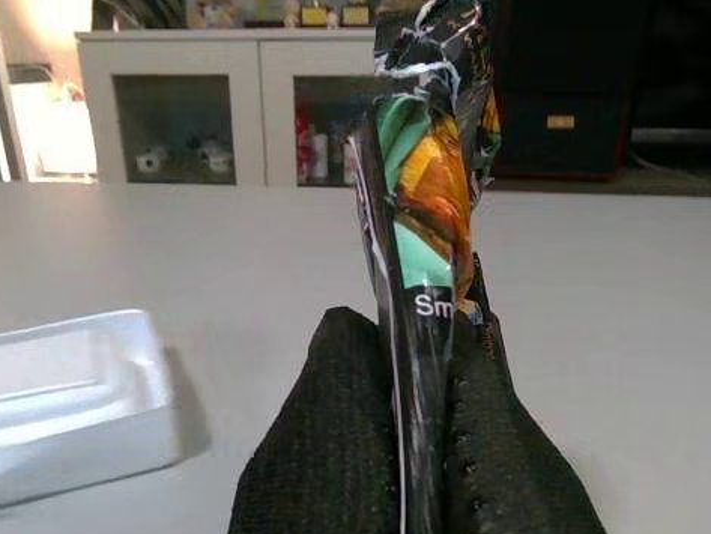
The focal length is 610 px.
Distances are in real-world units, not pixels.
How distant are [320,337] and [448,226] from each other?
26mm

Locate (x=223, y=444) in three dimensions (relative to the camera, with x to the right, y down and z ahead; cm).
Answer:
(-5.6, 7.5, 25.1)

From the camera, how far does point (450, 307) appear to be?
0.08 m

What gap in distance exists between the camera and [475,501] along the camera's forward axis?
60mm

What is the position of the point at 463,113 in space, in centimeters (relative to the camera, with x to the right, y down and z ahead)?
(2.3, -3.3, 13.0)

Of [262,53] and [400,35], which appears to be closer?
[400,35]

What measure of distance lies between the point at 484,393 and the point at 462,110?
75 millimetres

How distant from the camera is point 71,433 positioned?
0.789ft

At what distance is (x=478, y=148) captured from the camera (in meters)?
0.14

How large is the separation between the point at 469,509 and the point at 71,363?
0.853 ft

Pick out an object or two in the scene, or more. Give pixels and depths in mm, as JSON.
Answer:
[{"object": "wrapper", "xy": [429, 154], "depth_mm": 100}]

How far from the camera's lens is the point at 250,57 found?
1032mm

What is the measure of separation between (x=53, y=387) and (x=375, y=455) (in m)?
0.23

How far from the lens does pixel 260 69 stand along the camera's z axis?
3.407 ft

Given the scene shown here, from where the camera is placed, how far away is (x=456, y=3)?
0.402 feet

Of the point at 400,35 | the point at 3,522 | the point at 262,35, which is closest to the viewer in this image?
the point at 400,35

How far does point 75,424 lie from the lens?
0.24 metres

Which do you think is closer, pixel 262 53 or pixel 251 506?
pixel 251 506
